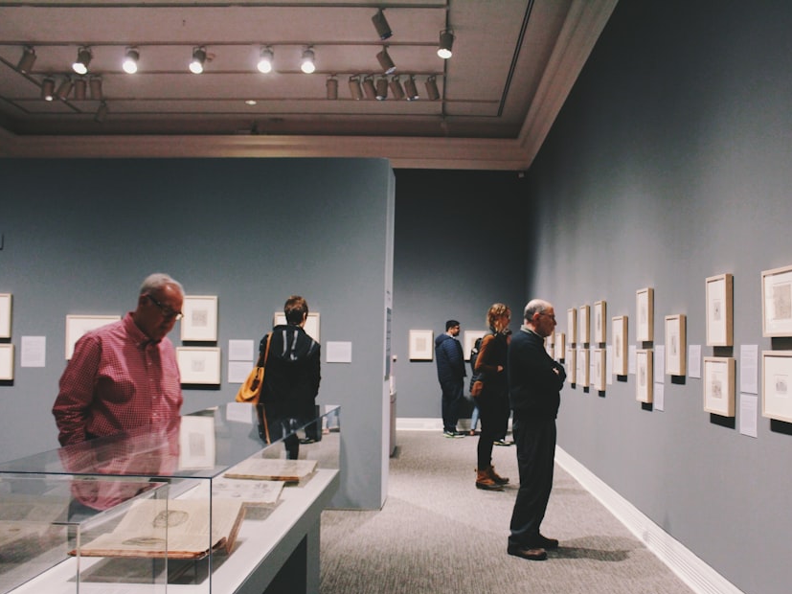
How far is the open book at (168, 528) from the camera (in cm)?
147.1
